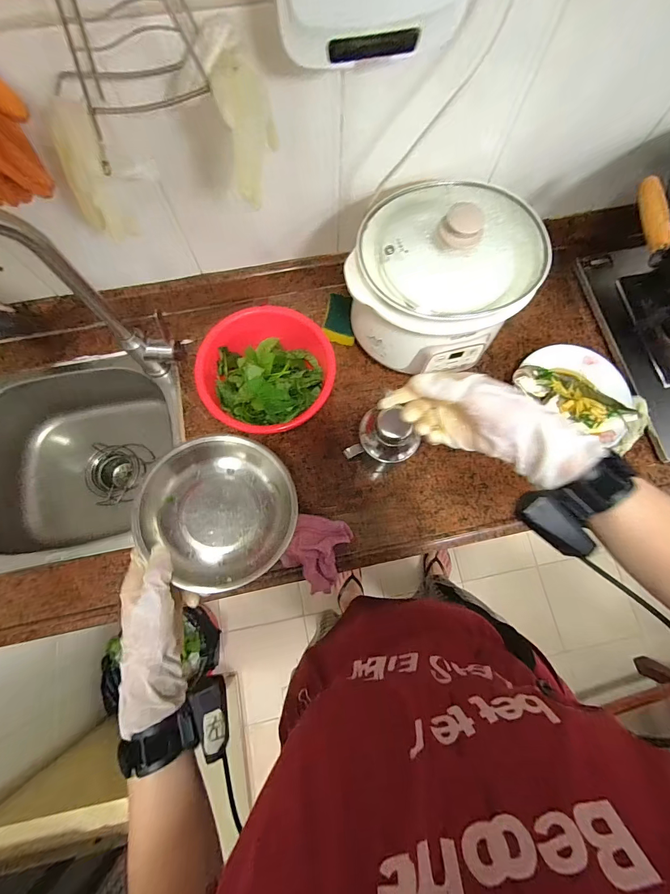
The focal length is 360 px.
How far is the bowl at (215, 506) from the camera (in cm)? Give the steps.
Edges: (132, 516), (298, 516)
Physical span ≈ 20.7 cm
Span in pixels = 298 − 132 = 166 px
Distance = focal length × physical span / span in pixels = 360 × 20.7 / 166 = 44.9 cm
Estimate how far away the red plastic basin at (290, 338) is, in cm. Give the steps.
Edges: (193, 371), (335, 371)
Physical span ≈ 23.9 cm
Span in pixels = 335 − 193 = 142 px
Distance = focal length × physical span / span in pixels = 360 × 23.9 / 142 = 60.6 cm
